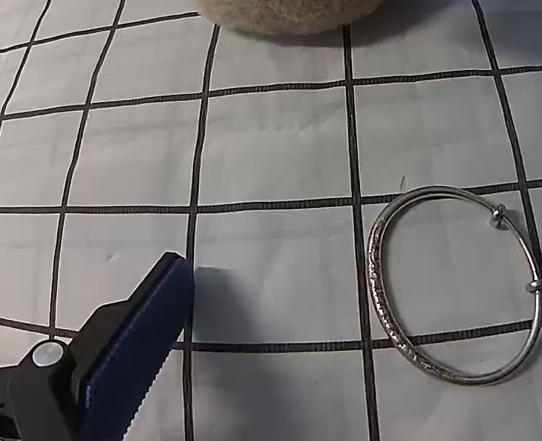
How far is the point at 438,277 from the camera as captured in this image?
0.372 ft

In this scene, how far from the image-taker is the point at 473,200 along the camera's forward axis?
115 mm

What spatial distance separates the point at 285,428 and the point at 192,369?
0.028 metres

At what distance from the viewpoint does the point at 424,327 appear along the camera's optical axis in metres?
0.110

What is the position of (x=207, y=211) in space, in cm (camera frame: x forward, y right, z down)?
(13.4, -1.9, -0.2)

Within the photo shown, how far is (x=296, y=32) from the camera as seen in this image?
0.468 ft

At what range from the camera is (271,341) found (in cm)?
11.8

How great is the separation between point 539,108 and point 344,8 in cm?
6.9

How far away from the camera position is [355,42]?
0.144 m

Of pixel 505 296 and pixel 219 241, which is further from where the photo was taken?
pixel 219 241

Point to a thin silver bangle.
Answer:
(535,286)

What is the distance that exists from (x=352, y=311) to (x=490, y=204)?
0.046 meters

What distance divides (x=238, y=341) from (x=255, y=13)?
0.097m

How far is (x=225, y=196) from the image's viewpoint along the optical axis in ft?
0.442

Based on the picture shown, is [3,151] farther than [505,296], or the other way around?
[3,151]

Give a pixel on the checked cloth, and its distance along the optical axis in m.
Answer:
[268, 153], 0.136 m

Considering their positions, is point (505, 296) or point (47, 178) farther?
point (47, 178)

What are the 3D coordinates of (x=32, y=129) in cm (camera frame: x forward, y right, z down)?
(16.2, -9.5, -2.9)

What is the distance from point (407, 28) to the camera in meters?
0.142
